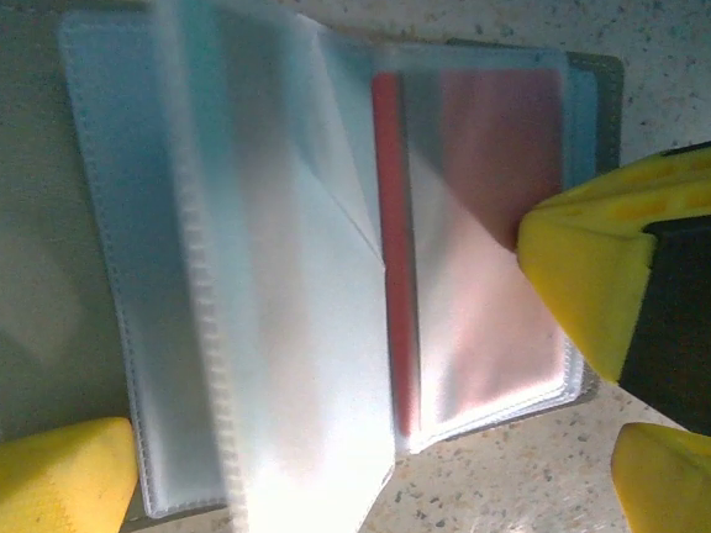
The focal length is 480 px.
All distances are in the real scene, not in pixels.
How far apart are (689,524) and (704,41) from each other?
14.8 centimetres

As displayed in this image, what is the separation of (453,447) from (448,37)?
0.110 m

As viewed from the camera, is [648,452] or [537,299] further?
[537,299]

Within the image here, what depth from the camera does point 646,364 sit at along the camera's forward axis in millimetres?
92

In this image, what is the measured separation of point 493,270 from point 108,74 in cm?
9.2

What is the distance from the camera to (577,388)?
0.143 metres

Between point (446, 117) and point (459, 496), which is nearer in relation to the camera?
point (446, 117)

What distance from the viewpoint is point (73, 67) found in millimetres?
83

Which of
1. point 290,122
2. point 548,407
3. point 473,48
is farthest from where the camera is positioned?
point 548,407

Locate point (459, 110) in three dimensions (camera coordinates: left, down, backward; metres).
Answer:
(-0.024, -0.035, -0.108)

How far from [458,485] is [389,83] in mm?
113

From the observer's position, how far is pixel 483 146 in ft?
0.369

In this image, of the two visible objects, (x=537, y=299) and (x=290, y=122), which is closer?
(x=290, y=122)

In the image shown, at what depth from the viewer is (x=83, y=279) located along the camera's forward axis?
0.091 m

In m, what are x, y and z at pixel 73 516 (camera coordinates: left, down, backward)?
(0.045, 0.040, -0.076)

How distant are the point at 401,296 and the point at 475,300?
0.068 ft

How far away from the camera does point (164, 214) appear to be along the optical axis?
0.297 ft

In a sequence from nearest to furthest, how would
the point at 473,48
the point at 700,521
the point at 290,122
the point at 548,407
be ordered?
the point at 700,521, the point at 290,122, the point at 473,48, the point at 548,407

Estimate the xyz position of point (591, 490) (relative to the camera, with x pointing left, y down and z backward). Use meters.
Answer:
(-0.083, 0.079, -0.165)

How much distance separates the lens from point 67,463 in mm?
75

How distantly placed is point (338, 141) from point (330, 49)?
1.8cm

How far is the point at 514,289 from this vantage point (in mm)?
123

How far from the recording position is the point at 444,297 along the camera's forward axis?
11.4 cm
